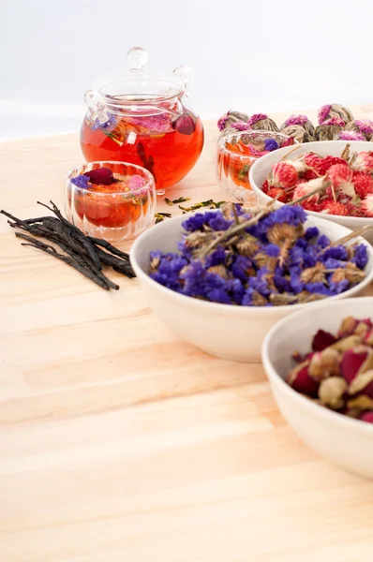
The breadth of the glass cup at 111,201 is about 7.6 cm.
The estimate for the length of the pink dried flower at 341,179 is 2.9 cm.
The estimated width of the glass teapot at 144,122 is 11.3 cm.
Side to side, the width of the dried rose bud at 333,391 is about 1.5 cm.
